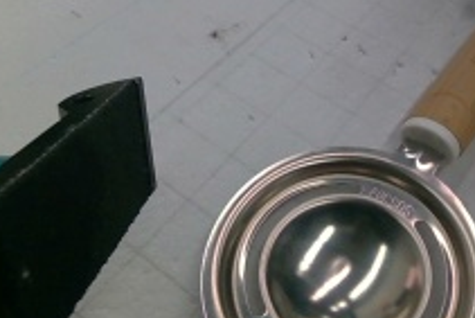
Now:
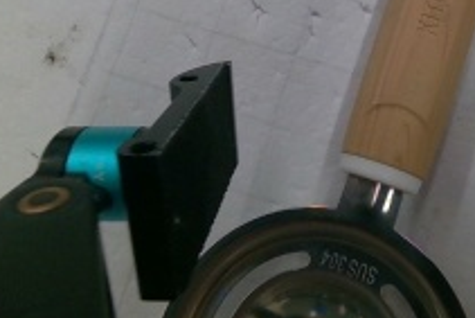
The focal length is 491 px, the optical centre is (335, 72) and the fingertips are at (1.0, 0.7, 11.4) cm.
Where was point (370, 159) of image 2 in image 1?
[426, 118]
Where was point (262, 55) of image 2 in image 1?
[357, 75]
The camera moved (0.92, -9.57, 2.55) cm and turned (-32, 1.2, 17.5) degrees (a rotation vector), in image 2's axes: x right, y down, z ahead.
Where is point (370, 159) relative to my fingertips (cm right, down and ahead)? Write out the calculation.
Same point in image 1: (426, 118)
Lens distortion: small
Corrected for the turn = (426, 118) rotated by (32, -1.2, -17.5) degrees = (391, -203)
Parallax in y = -203 - 159 = -362 px
Pixels from centre = -203 - 72 = -275 px
Depth = (focal length * move down - pixels from centre * move ahead) / parallax = (491 * (-9.57) - (-275) * 2.55) / (-362) = (-4698.87 - (-701.25)) / (-362) = -3997.62 / (-362) = 11.0 cm
Right of the camera = (x - centre x) * depth / focal length = (370 - 335) * 11.0 / 491 = 0.8 cm
Down from the camera = (y - centre y) * depth / focal length = (159 - 72) * 11.0 / 491 = 1.9 cm
Offset = (right, down, depth) - fingertips = (0.8, 1.9, 11.0) - (1.0, 0.7, 11.4) = (-0.2, 1.2, -0.4) cm
Is that point where the fingertips would close? maybe
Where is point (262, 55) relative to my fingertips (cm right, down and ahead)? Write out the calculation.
Same point in image 1: (357, 75)
Lens distortion: small
Corrected for the turn = (357, 75) rotated by (32, -1.2, -17.5) degrees = (302, -232)
Parallax in y = -232 - 55 = -287 px
Pixels from centre = -232 - 72 = -304 px
Depth = (focal length * move down - pixels from centre * move ahead) / parallax = (491 * (-9.57) - (-304) * 2.55) / (-287) = (-4698.87 - (-775.2)) / (-287) = -3923.67 / (-287) = 13.7 cm
Right of the camera = (x - centre x) * depth / focal length = (262 - 335) * 13.7 / 491 = -2.0 cm
Down from the camera = (y - centre y) * depth / focal length = (55 - 72) * 13.7 / 491 = -0.5 cm
Offset = (right, down, depth) - fingertips = (-2.0, -0.5, 13.7) - (1.0, 0.7, 11.4) = (-3.0, -1.2, 2.3) cm
Is that point where the fingertips would close? no
